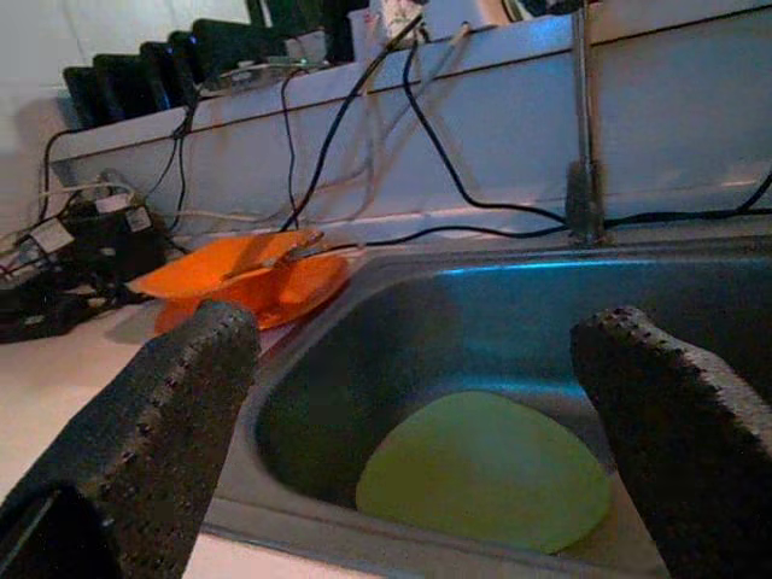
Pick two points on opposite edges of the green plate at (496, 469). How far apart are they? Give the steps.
Actual size ≈ 22.7 cm
Edge pixels: (382, 443), (610, 495)
Apparent size = √((610 - 382)² + (495 - 443)²) = 234 px
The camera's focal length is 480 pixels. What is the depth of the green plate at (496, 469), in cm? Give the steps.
Distance = focal length · actual size / apparent size = 480 · 22.7 / 234 = 46.6 cm
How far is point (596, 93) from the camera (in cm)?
49.7
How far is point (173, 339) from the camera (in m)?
0.078
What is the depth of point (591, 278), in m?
0.498
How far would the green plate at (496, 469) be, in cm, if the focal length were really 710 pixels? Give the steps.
Distance = focal length · actual size / apparent size = 710 · 22.7 / 234 = 68.9 cm
